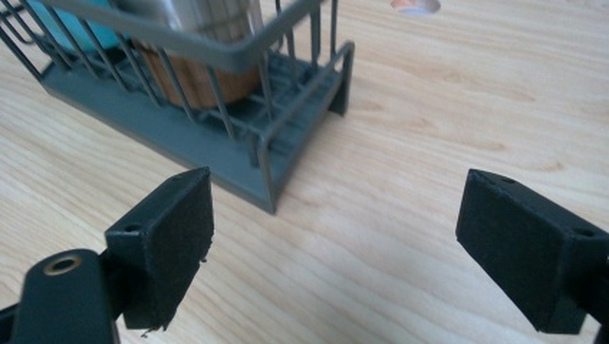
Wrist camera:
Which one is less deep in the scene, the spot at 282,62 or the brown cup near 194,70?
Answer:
brown cup near 194,70
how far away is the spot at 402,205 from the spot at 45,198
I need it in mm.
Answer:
220
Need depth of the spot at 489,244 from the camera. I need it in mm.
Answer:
80
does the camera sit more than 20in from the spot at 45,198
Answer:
no
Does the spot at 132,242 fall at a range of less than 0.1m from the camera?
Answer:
yes
